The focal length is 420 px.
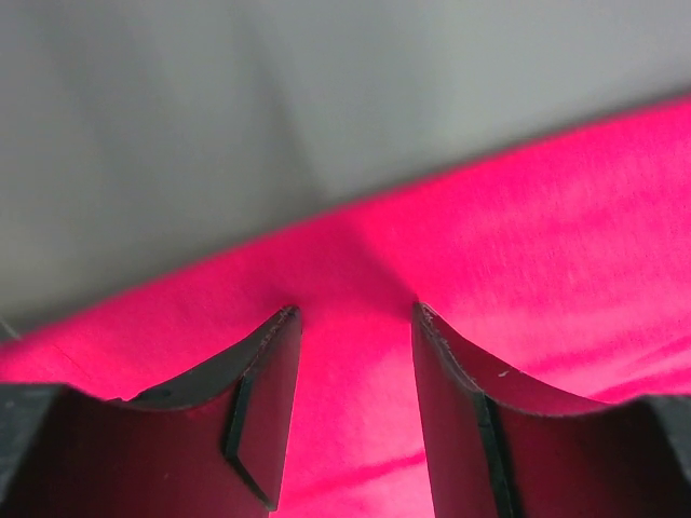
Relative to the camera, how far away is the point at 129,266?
5.29 inches

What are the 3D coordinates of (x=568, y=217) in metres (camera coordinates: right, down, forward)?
(0.072, -0.014, 0.138)

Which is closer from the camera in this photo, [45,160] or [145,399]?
[145,399]

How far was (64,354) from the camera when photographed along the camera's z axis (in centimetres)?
14.8

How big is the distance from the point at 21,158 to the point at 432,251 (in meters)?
0.12

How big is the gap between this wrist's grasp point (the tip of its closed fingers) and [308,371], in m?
0.03

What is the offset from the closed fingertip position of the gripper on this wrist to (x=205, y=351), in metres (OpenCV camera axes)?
(-0.054, 0.014, 0.003)

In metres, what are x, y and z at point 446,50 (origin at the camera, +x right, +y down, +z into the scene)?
(0.025, -0.056, 0.112)

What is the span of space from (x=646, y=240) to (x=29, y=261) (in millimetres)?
204

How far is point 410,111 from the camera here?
0.390 feet

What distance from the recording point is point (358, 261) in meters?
0.14

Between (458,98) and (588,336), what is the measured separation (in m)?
0.11

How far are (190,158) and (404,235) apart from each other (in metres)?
0.07

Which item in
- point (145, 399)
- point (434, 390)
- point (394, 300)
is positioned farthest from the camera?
point (394, 300)

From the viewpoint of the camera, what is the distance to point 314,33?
0.353 feet

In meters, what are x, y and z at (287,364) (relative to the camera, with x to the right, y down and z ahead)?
(-0.019, 0.031, 0.125)

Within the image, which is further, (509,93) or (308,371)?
(308,371)

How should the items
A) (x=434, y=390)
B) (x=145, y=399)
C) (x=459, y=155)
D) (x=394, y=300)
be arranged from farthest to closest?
(x=394, y=300) > (x=459, y=155) > (x=434, y=390) > (x=145, y=399)

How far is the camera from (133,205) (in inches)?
4.93

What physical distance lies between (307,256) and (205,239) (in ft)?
0.11

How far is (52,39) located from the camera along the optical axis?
0.341 ft

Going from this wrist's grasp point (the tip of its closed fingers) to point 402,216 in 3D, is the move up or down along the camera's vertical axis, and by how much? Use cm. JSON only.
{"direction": "up", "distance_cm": 3.3}

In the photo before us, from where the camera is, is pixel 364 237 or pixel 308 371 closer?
pixel 364 237

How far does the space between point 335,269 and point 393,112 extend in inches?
2.08

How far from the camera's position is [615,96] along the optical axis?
122 mm

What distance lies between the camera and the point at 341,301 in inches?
5.78

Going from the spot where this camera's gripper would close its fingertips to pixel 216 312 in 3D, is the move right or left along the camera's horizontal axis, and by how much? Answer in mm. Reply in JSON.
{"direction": "left", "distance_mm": 47}
